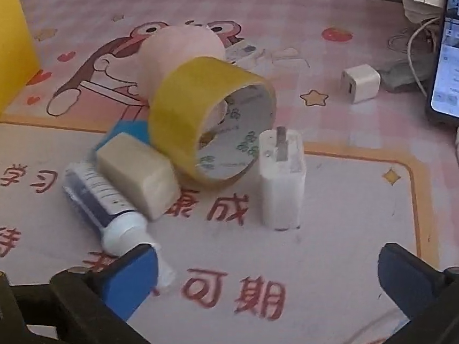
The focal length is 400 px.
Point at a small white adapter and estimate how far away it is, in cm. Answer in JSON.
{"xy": [362, 82], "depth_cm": 35.0}
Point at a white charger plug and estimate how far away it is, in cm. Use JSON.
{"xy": [282, 184], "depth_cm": 23.6}
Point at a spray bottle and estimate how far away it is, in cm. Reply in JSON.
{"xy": [108, 205], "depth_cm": 23.9}
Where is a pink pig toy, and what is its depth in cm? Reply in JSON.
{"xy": [177, 47], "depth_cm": 30.5}
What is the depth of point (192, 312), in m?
0.223
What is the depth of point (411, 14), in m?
0.407
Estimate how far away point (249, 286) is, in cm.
23.6
